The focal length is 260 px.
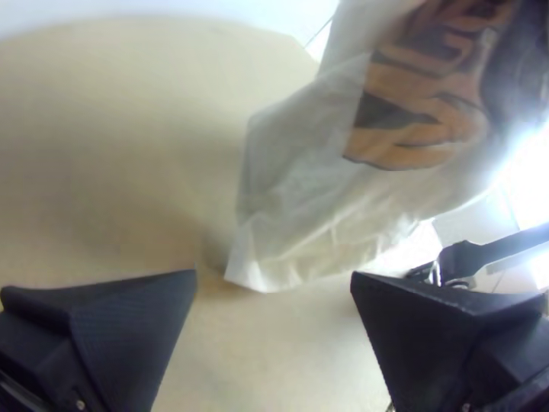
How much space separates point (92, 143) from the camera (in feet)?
0.722

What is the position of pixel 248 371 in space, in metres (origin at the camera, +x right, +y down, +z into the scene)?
(-0.024, 0.158, 0.215)

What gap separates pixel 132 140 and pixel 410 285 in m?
0.283

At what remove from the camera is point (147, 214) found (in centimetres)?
22.9

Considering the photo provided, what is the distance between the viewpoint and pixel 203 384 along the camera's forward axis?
186mm

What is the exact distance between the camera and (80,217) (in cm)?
18.8

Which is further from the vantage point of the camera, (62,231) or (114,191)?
(114,191)

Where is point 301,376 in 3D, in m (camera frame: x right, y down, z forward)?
(0.030, 0.185, 0.241)

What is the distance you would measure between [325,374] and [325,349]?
1.26 inches

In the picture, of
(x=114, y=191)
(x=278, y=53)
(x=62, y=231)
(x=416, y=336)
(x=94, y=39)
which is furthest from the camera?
(x=278, y=53)

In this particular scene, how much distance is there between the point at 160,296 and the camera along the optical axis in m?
0.075

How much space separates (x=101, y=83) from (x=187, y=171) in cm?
16.9

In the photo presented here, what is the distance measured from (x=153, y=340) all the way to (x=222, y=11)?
758 mm

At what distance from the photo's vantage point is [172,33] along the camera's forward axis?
14.31 inches

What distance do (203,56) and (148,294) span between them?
0.423 metres

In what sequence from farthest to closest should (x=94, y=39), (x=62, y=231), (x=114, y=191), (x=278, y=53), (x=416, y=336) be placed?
1. (x=278, y=53)
2. (x=94, y=39)
3. (x=114, y=191)
4. (x=62, y=231)
5. (x=416, y=336)

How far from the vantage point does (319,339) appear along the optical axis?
275 mm

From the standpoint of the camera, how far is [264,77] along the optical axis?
448 millimetres

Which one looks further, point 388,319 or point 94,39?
point 94,39

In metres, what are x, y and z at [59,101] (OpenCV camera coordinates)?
(-0.247, -0.121, 0.208)

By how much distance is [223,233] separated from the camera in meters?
0.267

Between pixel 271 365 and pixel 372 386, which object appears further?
pixel 372 386

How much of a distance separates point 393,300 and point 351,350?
277 millimetres
